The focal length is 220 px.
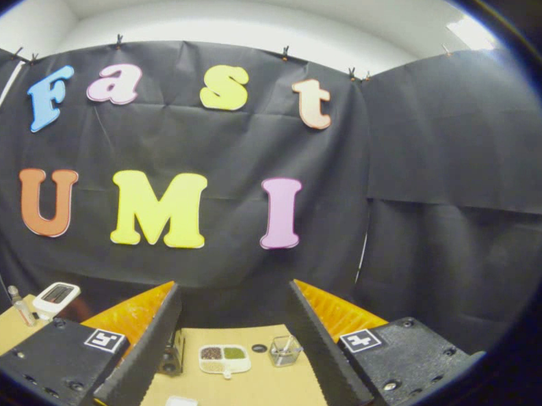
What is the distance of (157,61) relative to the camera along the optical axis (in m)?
0.648

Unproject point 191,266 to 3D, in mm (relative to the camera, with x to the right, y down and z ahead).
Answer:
(-285, 275, 746)

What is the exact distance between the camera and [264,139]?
820 mm

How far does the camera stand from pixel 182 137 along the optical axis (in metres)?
0.734

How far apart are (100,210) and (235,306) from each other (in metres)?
0.689

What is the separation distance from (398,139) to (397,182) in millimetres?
214

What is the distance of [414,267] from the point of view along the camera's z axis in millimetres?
694

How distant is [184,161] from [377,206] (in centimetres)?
82.5

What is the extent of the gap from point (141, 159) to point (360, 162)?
2.979 ft

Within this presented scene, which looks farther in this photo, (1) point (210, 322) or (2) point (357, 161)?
(2) point (357, 161)

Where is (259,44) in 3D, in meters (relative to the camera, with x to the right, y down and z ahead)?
(-0.015, -0.868, 0.785)

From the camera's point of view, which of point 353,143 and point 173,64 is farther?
point 353,143

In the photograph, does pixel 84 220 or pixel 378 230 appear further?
pixel 378 230

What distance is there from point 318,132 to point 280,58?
0.471 metres

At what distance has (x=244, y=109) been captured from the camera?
79.7cm

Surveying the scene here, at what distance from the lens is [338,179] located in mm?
904

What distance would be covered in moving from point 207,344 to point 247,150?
0.839 metres

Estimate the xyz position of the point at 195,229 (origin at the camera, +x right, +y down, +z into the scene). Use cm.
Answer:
(-27.1, 11.1, 75.9)

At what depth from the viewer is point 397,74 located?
714 millimetres

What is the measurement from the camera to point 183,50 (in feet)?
2.221

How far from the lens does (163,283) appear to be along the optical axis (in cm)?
70.5
